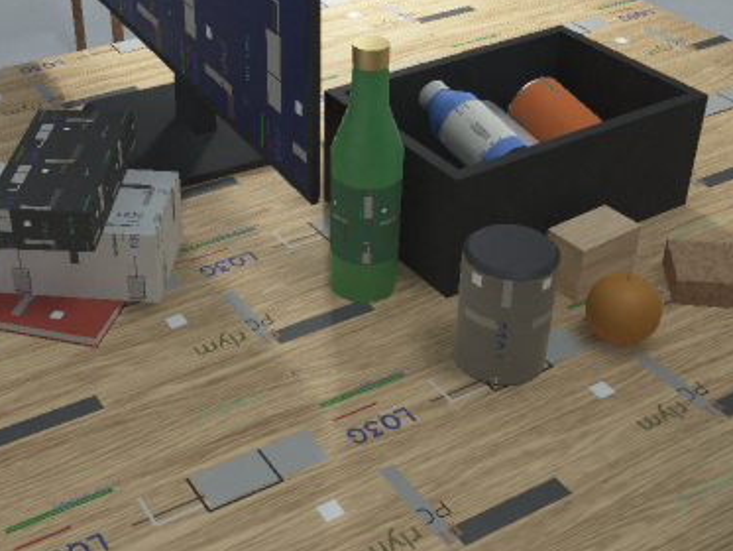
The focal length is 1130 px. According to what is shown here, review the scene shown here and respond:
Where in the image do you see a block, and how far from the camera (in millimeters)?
(594, 248), 981 millimeters

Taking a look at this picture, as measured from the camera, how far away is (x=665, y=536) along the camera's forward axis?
789 millimetres

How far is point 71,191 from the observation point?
90.3cm

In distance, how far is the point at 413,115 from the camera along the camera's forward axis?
113.5 cm

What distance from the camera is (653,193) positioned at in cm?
110.8

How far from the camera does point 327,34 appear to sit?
1.480m

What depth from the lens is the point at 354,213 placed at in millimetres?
945

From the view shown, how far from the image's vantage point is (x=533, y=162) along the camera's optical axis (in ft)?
3.220

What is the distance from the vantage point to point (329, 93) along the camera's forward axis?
1.063 meters

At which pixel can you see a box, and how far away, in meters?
(714, 274), 1.002 meters

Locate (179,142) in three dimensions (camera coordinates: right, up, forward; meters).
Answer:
(-0.201, 0.143, 1.205)

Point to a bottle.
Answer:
[366,182]

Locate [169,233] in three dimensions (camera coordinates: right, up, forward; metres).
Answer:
(-0.173, 0.037, 0.990)

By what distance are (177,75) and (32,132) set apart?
0.244 meters

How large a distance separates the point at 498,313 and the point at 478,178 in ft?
0.454
